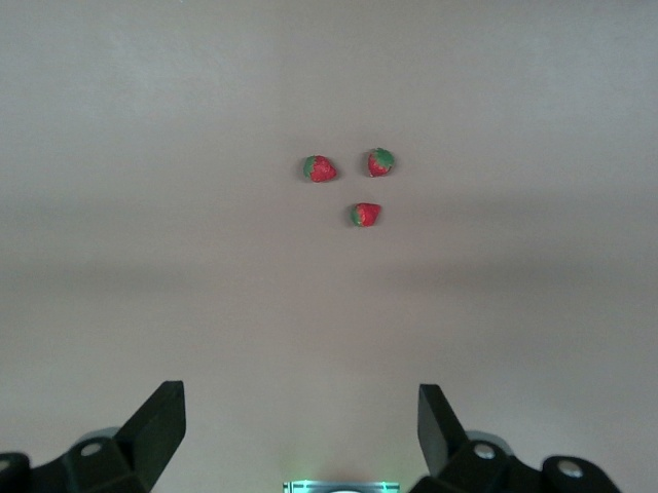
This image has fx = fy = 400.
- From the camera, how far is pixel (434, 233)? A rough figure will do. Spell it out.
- Twenty-one inches.
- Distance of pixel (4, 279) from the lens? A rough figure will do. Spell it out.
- Twenty-two inches.
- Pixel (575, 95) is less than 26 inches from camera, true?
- Yes.
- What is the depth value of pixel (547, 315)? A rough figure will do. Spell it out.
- Twenty-two inches.
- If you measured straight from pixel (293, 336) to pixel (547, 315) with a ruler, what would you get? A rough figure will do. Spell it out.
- Fourteen inches.
